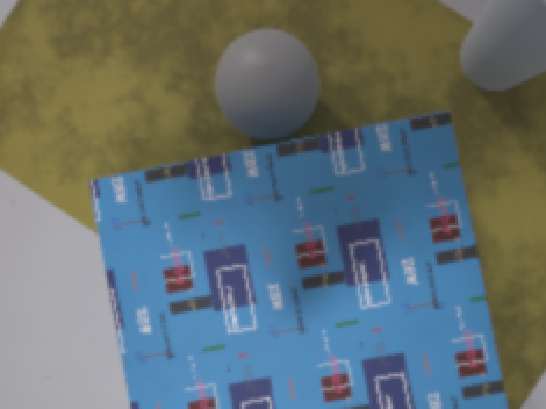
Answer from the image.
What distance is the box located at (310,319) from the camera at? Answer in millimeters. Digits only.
248
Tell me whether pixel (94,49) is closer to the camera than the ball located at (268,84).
no
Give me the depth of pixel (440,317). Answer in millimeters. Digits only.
247
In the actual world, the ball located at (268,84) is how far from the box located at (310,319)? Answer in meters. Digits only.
0.135
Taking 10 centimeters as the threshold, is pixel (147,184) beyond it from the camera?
yes
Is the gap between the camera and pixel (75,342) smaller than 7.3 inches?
no
